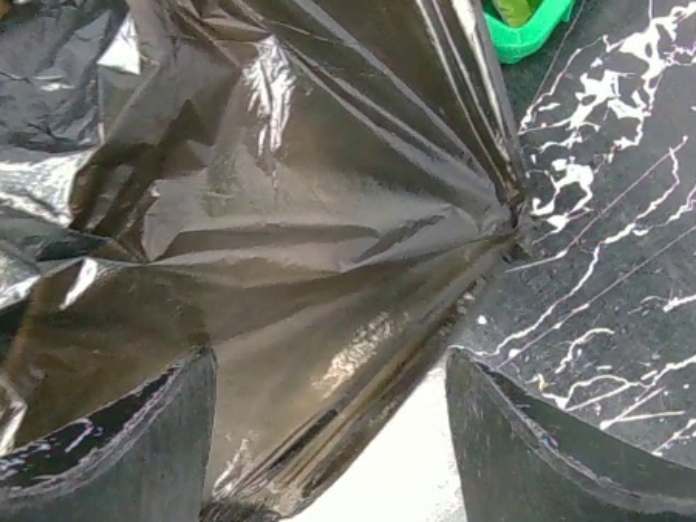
<question>How far into the scene is point (37, 296), counting from the camera? No need to be exact.</question>
<answer>11cm</answer>
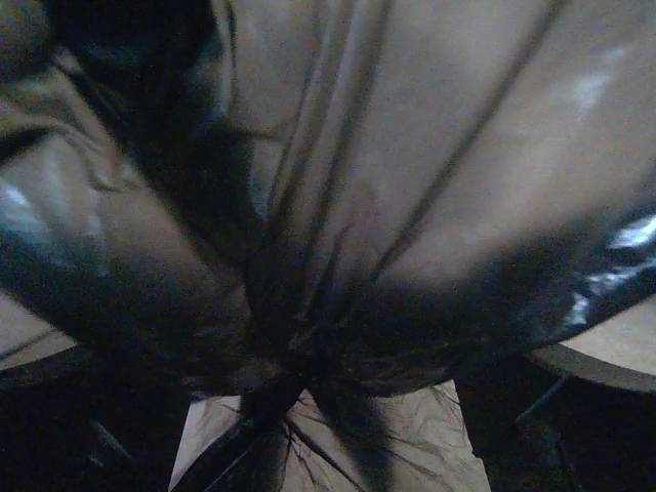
<question>How far into the scene is point (526, 372), counting from the camera? No need to be exact.</question>
<answer>9cm</answer>
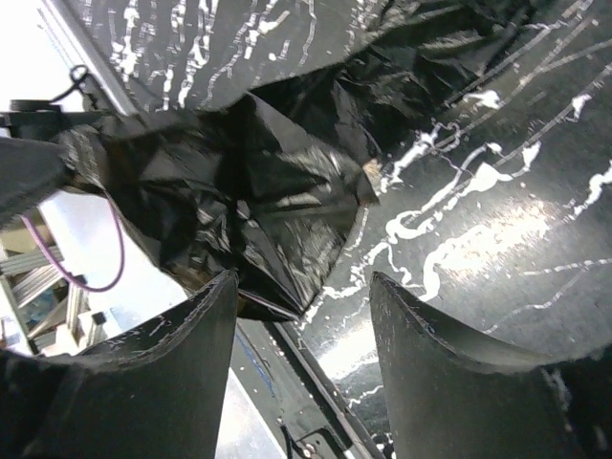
<question>How far into the scene is the bag at (259, 201), counting from the camera? No need to be exact.</question>
<answer>17cm</answer>
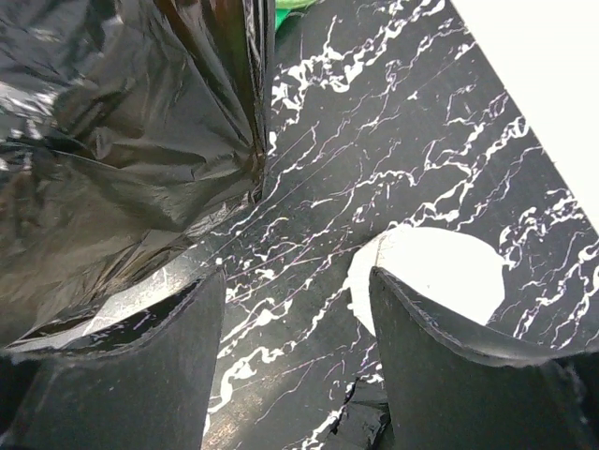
<question>How far into the scene is point (156, 64), counting from the camera? No need to be exact.</question>
<answer>12cm</answer>
